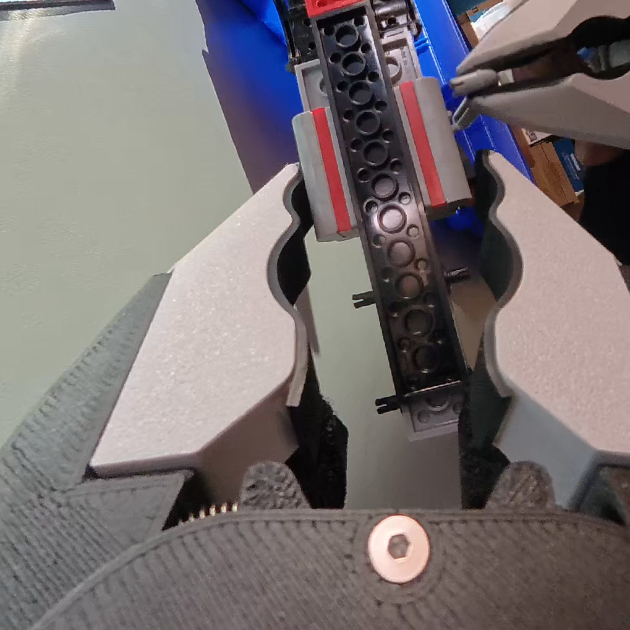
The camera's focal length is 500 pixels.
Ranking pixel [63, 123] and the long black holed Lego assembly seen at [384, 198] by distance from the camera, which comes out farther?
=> Pixel [63, 123].
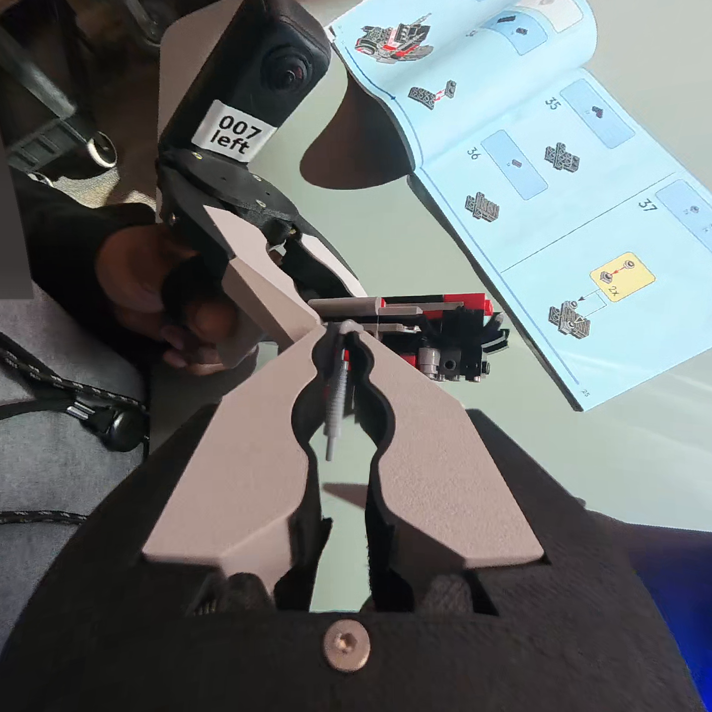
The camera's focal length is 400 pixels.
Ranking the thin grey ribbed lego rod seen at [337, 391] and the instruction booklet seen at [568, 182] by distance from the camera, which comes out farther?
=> The instruction booklet.
